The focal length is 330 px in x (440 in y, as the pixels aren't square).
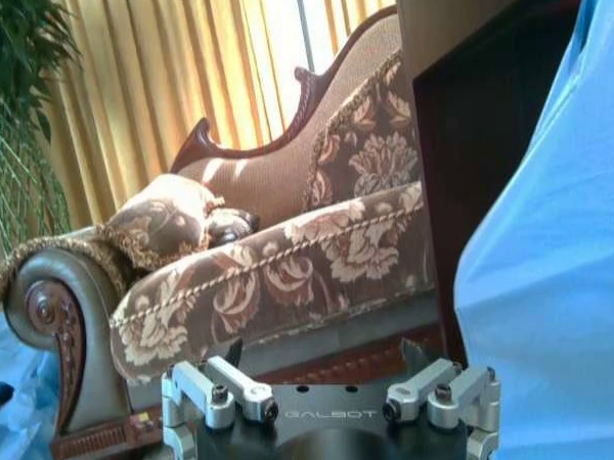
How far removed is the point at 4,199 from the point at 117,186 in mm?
817

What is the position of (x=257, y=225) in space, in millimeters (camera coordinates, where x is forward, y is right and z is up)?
(1693, -252, 17)

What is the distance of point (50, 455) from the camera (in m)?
1.125

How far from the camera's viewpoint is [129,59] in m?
2.388

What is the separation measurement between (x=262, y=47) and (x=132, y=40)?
0.936m

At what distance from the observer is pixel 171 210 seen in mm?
1160

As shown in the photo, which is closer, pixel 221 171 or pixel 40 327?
pixel 40 327

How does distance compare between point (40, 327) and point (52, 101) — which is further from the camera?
point (52, 101)

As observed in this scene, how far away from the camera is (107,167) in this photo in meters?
2.487

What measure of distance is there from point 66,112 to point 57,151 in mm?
233

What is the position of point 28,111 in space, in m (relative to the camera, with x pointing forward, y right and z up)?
(1.804, -1.534, 0.487)

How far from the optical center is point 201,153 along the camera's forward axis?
186.2 centimetres

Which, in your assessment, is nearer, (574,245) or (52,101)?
(574,245)

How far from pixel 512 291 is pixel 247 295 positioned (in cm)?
77.3

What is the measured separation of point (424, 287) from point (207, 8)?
217.7cm

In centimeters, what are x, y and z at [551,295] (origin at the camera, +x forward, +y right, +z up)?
(19.0, 13.9, -2.8)

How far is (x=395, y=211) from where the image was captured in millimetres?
918

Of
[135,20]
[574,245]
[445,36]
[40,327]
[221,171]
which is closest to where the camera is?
[574,245]

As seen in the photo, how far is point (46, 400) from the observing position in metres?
1.223

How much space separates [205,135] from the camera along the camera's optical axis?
1884 mm

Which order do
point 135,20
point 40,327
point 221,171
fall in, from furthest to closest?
point 135,20, point 221,171, point 40,327

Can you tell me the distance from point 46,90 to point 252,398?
2.597 m

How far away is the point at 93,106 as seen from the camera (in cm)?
242.9
